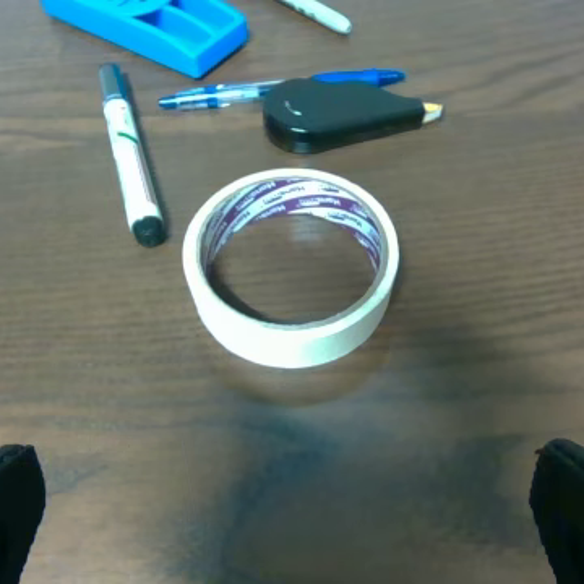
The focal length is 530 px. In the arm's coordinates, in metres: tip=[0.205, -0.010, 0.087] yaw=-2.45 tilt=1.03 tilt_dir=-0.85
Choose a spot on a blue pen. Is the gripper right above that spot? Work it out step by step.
Blue pen: pixel (214, 96)
Where the gripper would land: (293, 560)
Gap right in the image ≈ -0.044 m
Gap up in the image ≈ 0.239 m
Image right, in the arm's axes = (cos(yaw), sin(yaw)) = (cos(-2.45), sin(-2.45)) = (-0.770, -0.638)
Image up, in the arm's axes = (-sin(yaw), cos(yaw)) = (0.638, -0.770)
Move = gap right × image right + gap up × image up = -0.044 × (-0.770, -0.638) + 0.239 × (0.638, -0.770) = (0.186, -0.156) m
Target = tip + move = (0.205, -0.010) + (0.186, -0.156) = (0.391, -0.166) m
Distance to move = √(0.186² + (-0.156)²) = 0.243 m
Lined up (within 0.02 m)? 0.243 ≥ 0.02, so no
